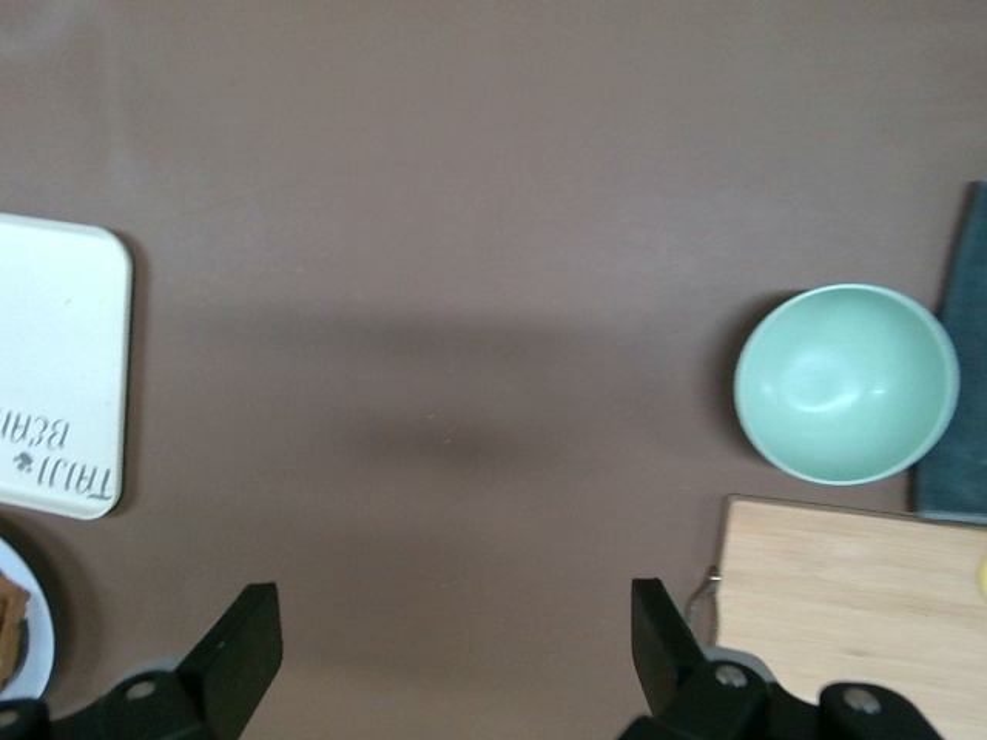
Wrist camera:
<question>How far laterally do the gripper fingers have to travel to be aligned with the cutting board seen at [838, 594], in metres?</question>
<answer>0.269 to the right</answer>
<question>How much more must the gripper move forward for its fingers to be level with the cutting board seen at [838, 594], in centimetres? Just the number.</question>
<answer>26.3</answer>
